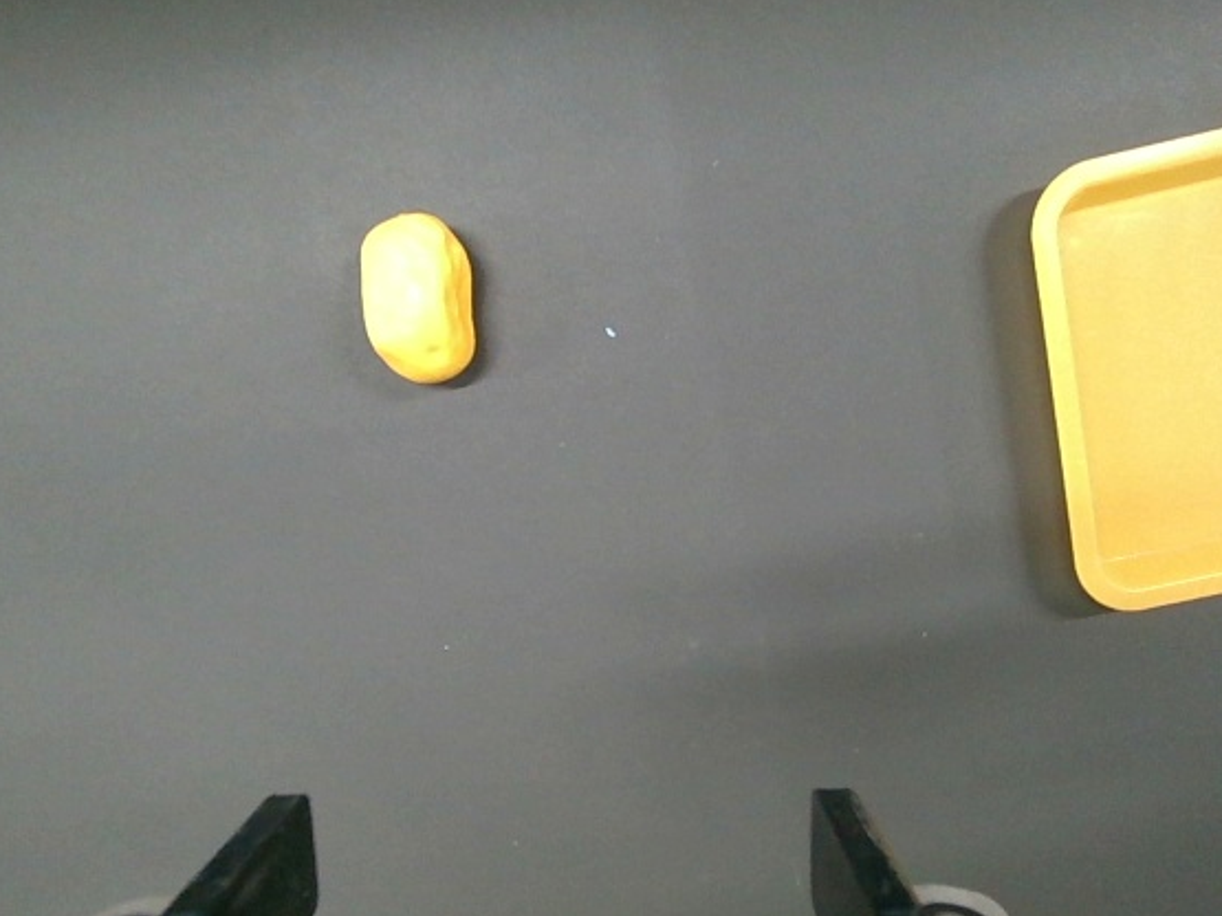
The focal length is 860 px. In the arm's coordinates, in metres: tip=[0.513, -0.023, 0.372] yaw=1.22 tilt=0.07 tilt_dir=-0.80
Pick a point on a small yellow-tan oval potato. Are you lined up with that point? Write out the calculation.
Small yellow-tan oval potato: pixel (419, 315)
Spot straight below the gripper: (621, 532)
Gap right in the image ≈ -0.108 m
Gap up in the image ≈ 0.131 m
Image right, in the arm's axes = (cos(yaw), sin(yaw)) = (cos(1.22), sin(1.22)) = (0.344, 0.939)
Image up, in the arm's axes = (-sin(yaw), cos(yaw)) = (-0.939, 0.344)
Move = gap right × image right + gap up × image up = -0.108 × (0.344, 0.939) + 0.131 × (-0.939, 0.344) = (-0.160, -0.056) m
Goal = tip + move = (0.513, -0.023) + (-0.160, -0.056) = (0.353, -0.079) m
Length of the move = √((-0.160)² + (-0.056)²) = 0.170 m
Lined up (within 0.02 m)? 0.170 ≥ 0.02, so no
